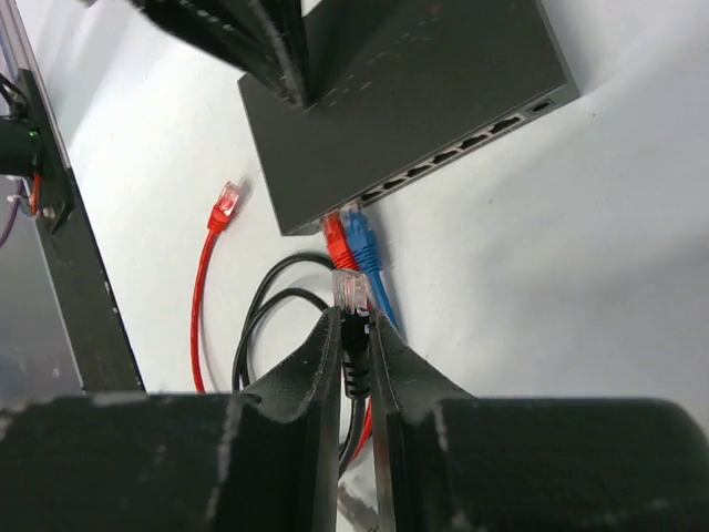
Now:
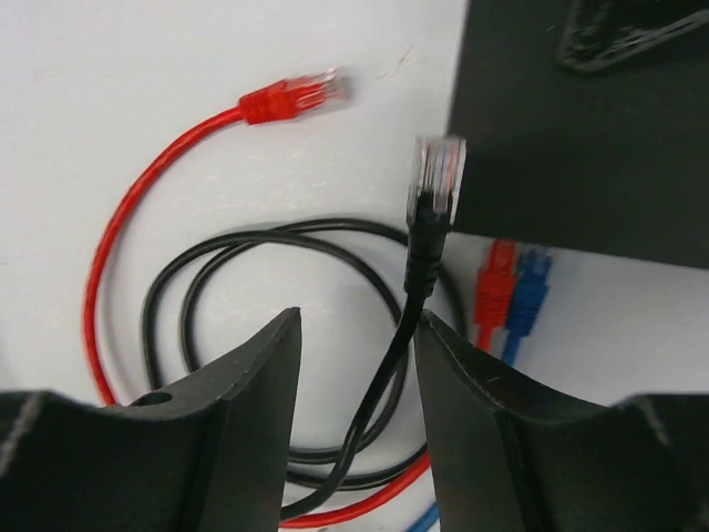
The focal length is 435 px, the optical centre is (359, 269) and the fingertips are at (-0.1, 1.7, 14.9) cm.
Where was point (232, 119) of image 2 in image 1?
[212, 236]
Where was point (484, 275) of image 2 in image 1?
[329, 247]
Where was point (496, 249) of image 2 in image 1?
[326, 227]
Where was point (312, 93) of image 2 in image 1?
[226, 202]
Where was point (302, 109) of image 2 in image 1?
[231, 212]
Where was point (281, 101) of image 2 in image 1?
[221, 215]
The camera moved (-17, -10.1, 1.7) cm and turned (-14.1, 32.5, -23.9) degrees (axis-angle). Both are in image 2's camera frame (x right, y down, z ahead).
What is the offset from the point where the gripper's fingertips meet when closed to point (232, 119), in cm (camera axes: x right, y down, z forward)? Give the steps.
Match in image 1: (212, 236)
Lens distortion: small
Corrected for the turn = (212, 236) rotated by (14.1, -32.5, 23.9) degrees = (-127, -90)
Parallax in x = -127 − 232 = -359 px
Pixels from centre = -127 − 359 = -486 px
Depth = (focal length × move right − pixels from centre × move ahead) ÷ parallax = (435 × (-17) − (-486) × 1.7) ÷ (-359) = (-7395 − (-826.2)) ÷ (-359) = -6568.8 ÷ (-359) = 18.3 cm
Right of the camera = (x − centre x) × depth ÷ focal length = (232 − 359) × 18.3 ÷ 435 = -5.3 cm
Down from the camera = (y − centre y) × depth ÷ focal length = (119 − 269) × 18.3 ÷ 435 = -6.3 cm
Offset = (right, down, depth) − fingertips = (-5.3, -6.3, 18.3) − (-0.1, 1.7, 14.9) = (-5.2, -8.0, 3.4) cm
Is that point where the fingertips would close? no
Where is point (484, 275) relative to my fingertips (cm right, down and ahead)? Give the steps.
Match in image 1: (329, 247)
Lens distortion: small
Corrected for the turn = (329, 247) rotated by (14.1, -32.5, 23.9) degrees = (79, 42)
Parallax in x = 79 − 484 = -405 px
Pixels from centre = 79 − 359 = -280 px
Depth = (focal length × move right − pixels from centre × move ahead) ÷ parallax = (435 × (-17) − (-280) × 1.7) ÷ (-405) = (-7395 − (-476)) ÷ (-405) = -6919 ÷ (-405) = 17.1 cm
Right of the camera = (x − centre x) × depth ÷ focal length = (484 − 359) × 17.1 ÷ 435 = 4.9 cm
Down from the camera = (y − centre y) × depth ÷ focal length = (275 − 269) × 17.1 ÷ 435 = 0.2 cm
Offset = (right, down, depth) − fingertips = (4.9, 0.2, 17.1) − (-0.1, 1.7, 14.9) = (5.0, -1.5, 2.2) cm
Is that point where the fingertips would close? no
